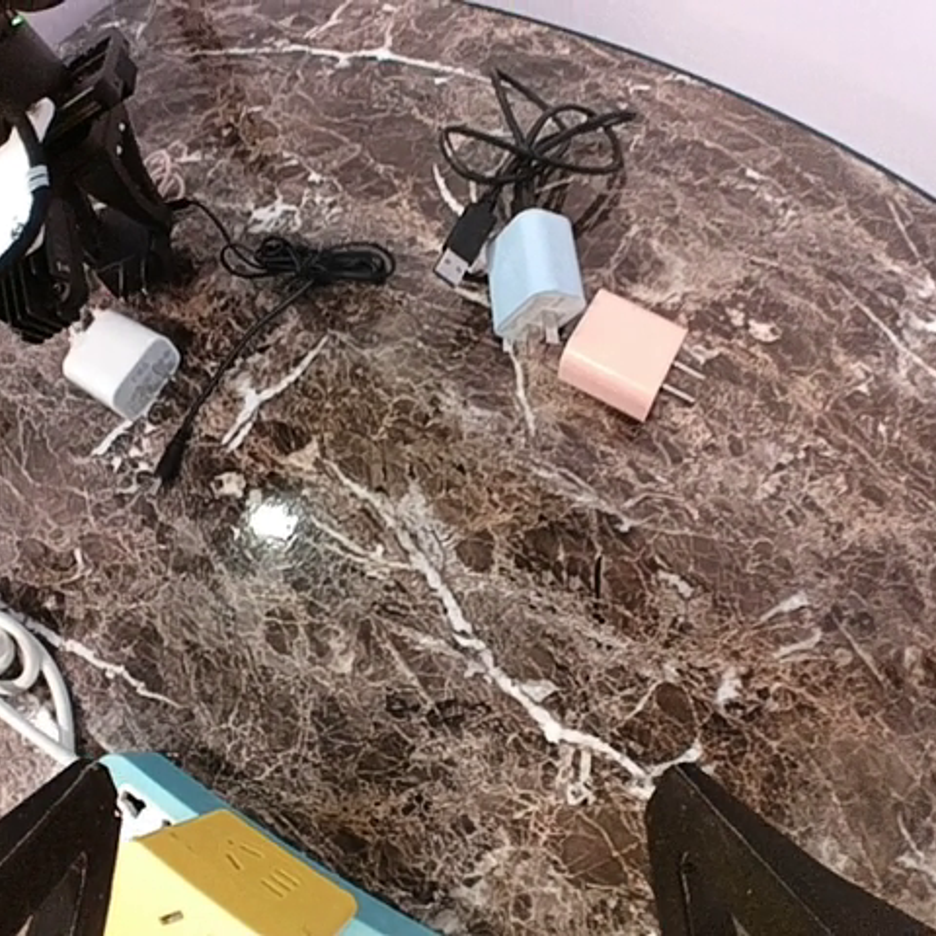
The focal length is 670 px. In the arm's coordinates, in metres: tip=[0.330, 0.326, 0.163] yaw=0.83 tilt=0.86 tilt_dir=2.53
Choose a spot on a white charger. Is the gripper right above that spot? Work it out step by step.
White charger: at (121, 361)
Spot straight below the gripper: (448, 770)
Gap right in the picture ≈ -0.143 m
Gap up in the picture ≈ 0.176 m
Picture right, in the arm's axes = (cos(yaw), sin(yaw)) = (cos(0.83), sin(0.83)) = (0.675, 0.738)
Picture up, in the arm's axes = (-sin(yaw), cos(yaw)) = (-0.738, 0.675)
Move = gap right · picture right + gap up · picture up = -0.143 · (0.675, 0.738) + 0.176 · (-0.738, 0.675) = (-0.226, 0.013) m
Goal = tip + move = (0.330, 0.326) + (-0.226, 0.013) = (0.104, 0.339) m
Length of the move = √((-0.226)² + 0.013²) = 0.226 m
Lined up (within 0.02 m)? 0.226 ≥ 0.02, so no
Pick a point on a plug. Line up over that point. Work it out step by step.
Plug: at (533, 262)
Spot straight below the gripper: (448, 770)
Gap right in the picture ≈ 0.046 m
Gap up in the picture ≈ 0.190 m
Picture right, in the arm's axes = (cos(yaw), sin(yaw)) = (cos(0.83), sin(0.83)) = (0.675, 0.738)
Picture up, in the arm's axes = (-sin(yaw), cos(yaw)) = (-0.738, 0.675)
Move = gap right · picture right + gap up · picture up = 0.046 · (0.675, 0.738) + 0.190 · (-0.738, 0.675) = (-0.109, 0.162) m
Goal = tip + move = (0.330, 0.326) + (-0.109, 0.162) = (0.221, 0.488) m
Length of the move = √((-0.109)² + 0.162²) = 0.195 m
Already lined up (within 0.02 m)? 0.195 ≥ 0.02, so no
